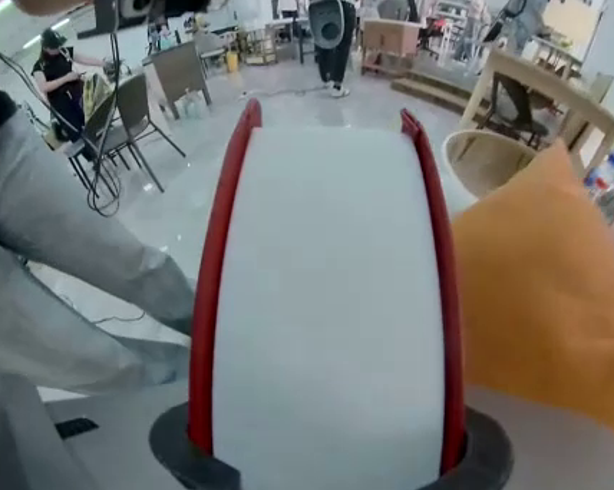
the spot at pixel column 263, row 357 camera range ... 59 millimetres.
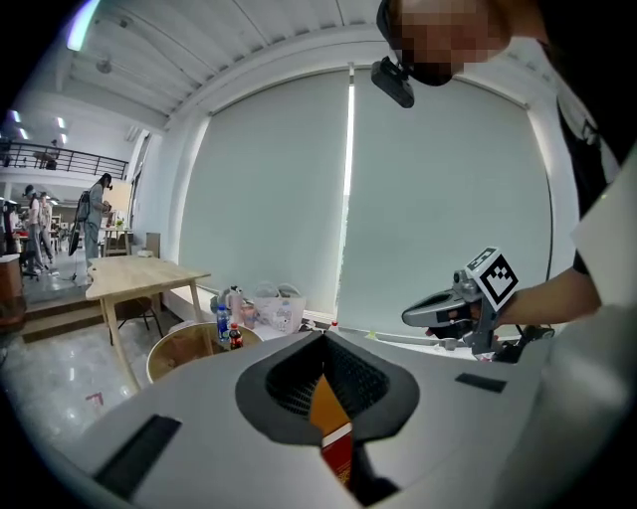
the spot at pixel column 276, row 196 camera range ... 1007 millimetres.
